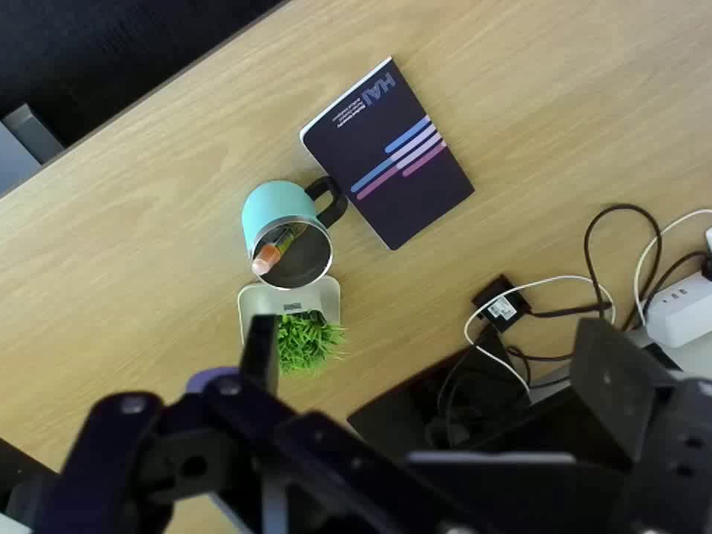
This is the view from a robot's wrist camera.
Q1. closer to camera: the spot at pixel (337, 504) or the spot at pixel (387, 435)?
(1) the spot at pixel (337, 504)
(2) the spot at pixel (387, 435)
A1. 1

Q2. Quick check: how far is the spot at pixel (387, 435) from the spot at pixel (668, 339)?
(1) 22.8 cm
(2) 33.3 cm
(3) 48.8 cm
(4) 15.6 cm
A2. 3

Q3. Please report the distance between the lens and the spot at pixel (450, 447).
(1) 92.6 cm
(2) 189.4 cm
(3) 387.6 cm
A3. 1

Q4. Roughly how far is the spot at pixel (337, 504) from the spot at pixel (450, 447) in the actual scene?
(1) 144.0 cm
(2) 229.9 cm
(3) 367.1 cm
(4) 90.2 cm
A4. 4

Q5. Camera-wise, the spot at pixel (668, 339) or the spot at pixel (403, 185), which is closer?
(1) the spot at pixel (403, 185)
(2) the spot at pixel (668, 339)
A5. 1

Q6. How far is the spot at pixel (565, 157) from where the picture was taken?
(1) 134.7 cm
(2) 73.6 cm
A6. 2

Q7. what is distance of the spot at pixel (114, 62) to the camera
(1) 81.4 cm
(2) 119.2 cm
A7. 2

